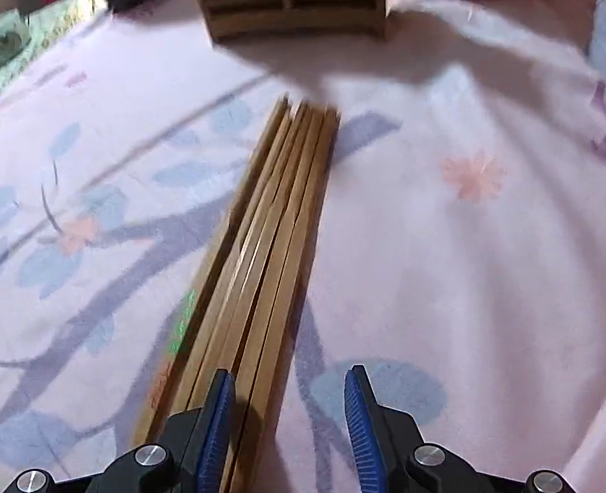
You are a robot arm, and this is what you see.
Which is at less depth: pixel (218, 361) or pixel (31, 16)? Tell me briefly.

Pixel (218, 361), by the look of it.

Tell me which of pixel (493, 172) and pixel (272, 400) is more distant from the lens. Tell me briefly.

Pixel (493, 172), by depth.

Estimate, in the real 3D scene, the distance from pixel (31, 16) to pixel (250, 209). Give it in cm. A rough figure will do. Answer in a sentence.

My estimate is 220 centimetres.

Estimate how far from the lens pixel (91, 294) is. Give it in cm. A rough figure will do. Tell me briefly.

Depth: 16 centimetres.

